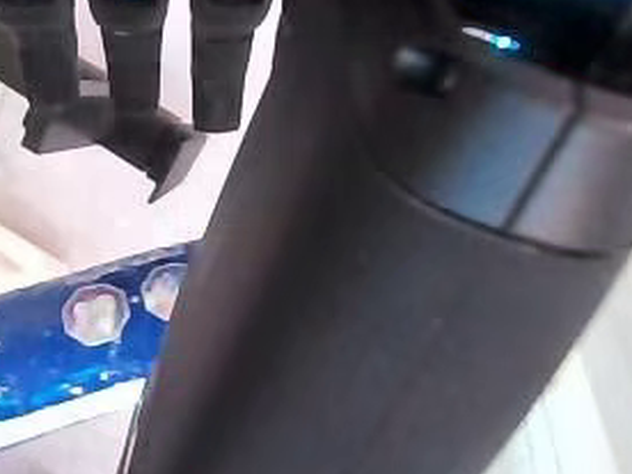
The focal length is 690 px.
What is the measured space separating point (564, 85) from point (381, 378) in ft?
0.085

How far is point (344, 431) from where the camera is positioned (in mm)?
62

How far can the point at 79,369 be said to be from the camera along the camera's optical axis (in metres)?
0.131

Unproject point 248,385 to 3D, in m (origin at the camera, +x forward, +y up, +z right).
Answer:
(0.062, -0.013, -0.006)

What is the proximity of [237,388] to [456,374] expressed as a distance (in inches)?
0.74

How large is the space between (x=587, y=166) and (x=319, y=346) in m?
0.024

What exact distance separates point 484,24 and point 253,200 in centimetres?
2.3

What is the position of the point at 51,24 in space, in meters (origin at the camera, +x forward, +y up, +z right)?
(0.136, 0.045, -0.055)

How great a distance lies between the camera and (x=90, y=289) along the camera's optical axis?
13.6 cm

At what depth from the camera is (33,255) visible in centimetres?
55.4

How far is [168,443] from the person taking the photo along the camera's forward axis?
2.84 inches

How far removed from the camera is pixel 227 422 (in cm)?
6.5

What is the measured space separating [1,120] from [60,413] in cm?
44.3

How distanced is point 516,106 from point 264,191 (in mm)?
21

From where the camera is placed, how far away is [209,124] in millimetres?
167

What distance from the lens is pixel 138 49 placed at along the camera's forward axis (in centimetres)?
14.9

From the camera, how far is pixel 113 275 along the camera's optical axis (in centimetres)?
13.8

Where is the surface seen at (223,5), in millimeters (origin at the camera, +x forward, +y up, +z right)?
(128, 44, -17)
